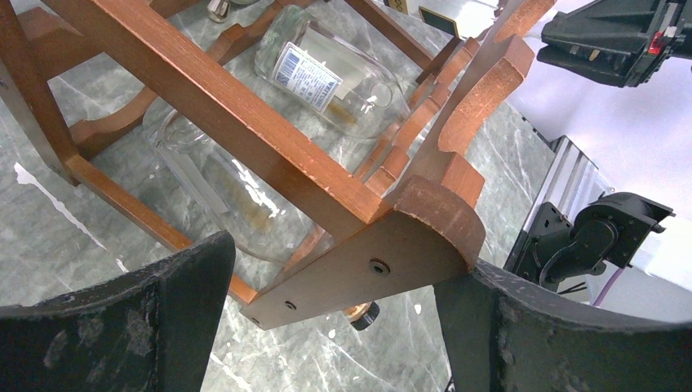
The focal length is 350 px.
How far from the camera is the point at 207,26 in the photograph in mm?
417

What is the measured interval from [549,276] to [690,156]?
35.8 cm

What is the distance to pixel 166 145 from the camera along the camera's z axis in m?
0.287

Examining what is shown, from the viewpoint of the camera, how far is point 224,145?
0.123 metres

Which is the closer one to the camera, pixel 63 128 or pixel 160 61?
pixel 160 61

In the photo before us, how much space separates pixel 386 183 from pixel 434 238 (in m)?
0.150

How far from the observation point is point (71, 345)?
0.199 feet

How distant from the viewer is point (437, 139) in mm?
153

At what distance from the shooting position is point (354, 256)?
0.430ft

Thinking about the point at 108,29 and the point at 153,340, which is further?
the point at 108,29

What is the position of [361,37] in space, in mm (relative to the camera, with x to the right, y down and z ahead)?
(25, -238, 523)

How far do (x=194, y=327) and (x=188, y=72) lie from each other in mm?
79

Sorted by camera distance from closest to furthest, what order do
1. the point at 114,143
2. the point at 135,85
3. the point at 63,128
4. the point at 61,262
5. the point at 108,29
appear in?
the point at 108,29
the point at 63,128
the point at 61,262
the point at 114,143
the point at 135,85

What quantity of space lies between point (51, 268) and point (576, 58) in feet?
1.629

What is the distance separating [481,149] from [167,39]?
0.511 metres

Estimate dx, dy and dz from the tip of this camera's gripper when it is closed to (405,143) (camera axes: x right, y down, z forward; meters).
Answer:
(0.053, -0.059, 0.121)

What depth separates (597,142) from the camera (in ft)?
2.097

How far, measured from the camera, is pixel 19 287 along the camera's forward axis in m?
0.258

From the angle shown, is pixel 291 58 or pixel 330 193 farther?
pixel 291 58

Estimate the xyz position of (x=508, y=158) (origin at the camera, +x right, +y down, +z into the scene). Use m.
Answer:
(0.263, -0.063, 0.564)

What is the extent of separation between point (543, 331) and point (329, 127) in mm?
390

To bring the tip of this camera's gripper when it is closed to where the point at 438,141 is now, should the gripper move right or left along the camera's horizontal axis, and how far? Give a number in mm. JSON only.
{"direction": "right", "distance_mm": 46}

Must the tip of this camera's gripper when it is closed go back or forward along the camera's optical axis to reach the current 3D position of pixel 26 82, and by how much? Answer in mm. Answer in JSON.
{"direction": "forward", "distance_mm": 35}

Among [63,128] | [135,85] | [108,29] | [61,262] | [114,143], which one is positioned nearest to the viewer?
[108,29]

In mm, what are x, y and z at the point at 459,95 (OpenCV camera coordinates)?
(55, -50, 171)

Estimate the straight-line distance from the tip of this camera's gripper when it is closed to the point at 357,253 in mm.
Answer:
24

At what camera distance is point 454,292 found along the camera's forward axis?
0.373 ft
